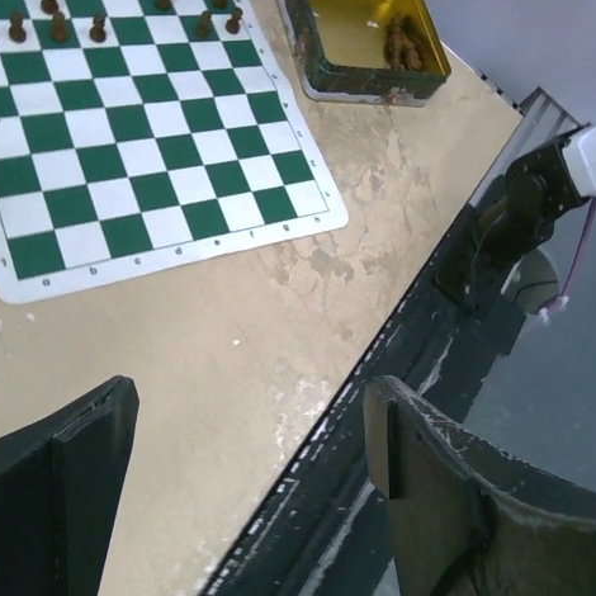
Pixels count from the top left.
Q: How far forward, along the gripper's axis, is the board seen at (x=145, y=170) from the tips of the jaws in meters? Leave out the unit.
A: 0.341
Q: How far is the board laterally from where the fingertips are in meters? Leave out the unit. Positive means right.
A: -0.121
